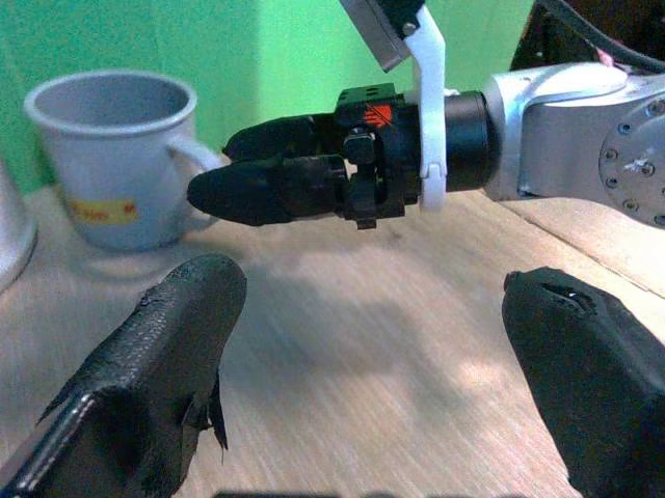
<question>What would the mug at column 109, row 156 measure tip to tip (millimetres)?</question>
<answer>106 mm</answer>
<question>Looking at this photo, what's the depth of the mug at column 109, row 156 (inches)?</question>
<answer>7.9 in</answer>
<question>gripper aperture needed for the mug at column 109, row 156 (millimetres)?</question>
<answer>76 mm</answer>
